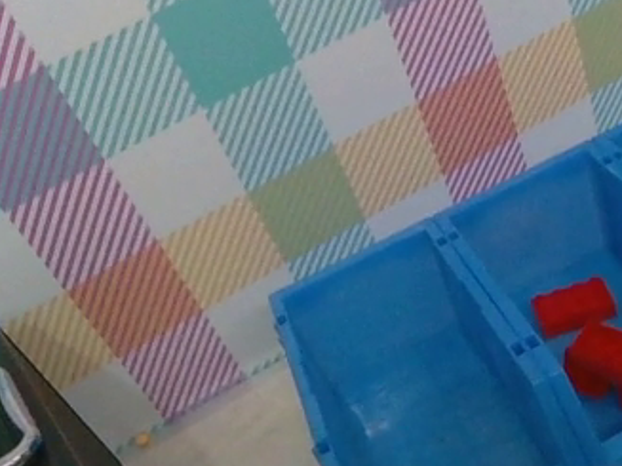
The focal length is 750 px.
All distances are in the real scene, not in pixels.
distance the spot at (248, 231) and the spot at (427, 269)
About 6.6 inches
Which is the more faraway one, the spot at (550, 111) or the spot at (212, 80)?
The spot at (550, 111)
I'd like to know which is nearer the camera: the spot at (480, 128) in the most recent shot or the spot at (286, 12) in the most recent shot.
The spot at (286, 12) in the most recent shot
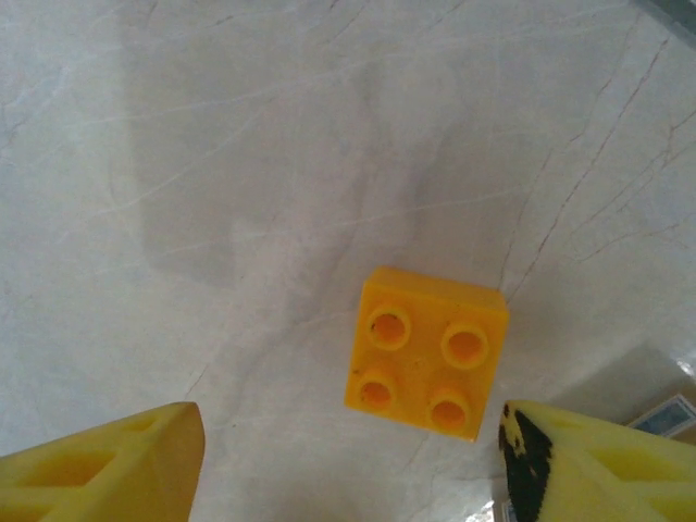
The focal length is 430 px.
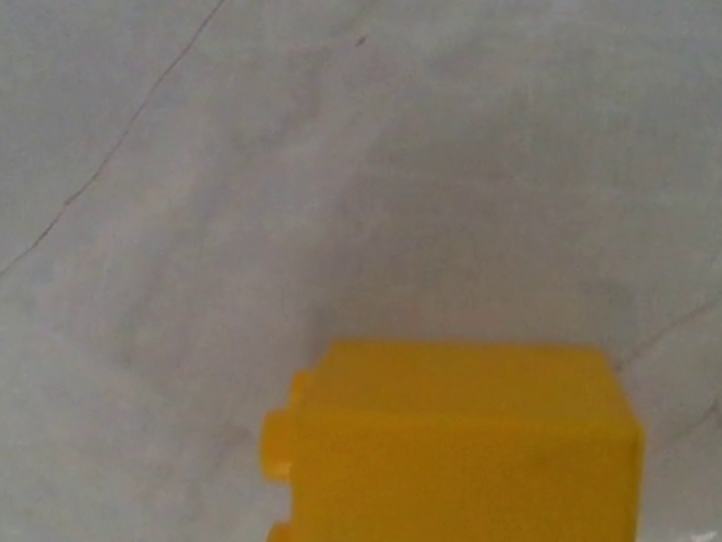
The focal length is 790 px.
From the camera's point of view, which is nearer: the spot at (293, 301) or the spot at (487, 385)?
The spot at (487, 385)
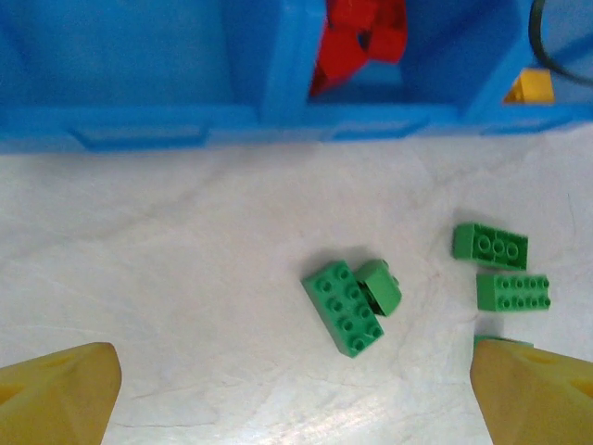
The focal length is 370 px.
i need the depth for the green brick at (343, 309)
About 10.1 inches
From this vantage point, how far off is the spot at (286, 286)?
About 10.5 inches
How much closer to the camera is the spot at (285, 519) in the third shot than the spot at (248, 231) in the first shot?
21.9 inches
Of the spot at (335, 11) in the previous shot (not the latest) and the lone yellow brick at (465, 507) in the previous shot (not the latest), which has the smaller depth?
The lone yellow brick at (465, 507) in the previous shot (not the latest)
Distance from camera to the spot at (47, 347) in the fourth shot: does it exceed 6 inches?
Yes
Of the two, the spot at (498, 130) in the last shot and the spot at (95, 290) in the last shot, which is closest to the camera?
The spot at (95, 290) in the last shot
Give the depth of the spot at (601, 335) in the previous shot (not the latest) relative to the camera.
About 4.5 inches
